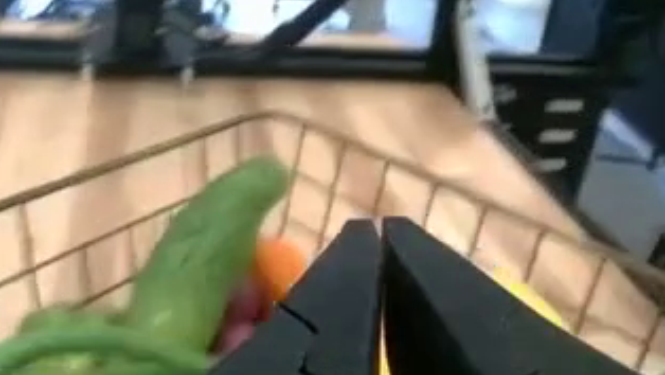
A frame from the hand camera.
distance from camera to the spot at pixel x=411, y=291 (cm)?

8.4

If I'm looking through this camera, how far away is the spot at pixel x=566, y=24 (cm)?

341.2

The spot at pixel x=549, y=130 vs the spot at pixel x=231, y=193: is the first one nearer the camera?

no

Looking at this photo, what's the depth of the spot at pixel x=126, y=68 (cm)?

74.6

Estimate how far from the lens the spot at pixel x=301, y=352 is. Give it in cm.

6.6

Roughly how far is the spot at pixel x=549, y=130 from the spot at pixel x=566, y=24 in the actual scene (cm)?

274.8

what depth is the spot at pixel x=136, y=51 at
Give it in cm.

74.7

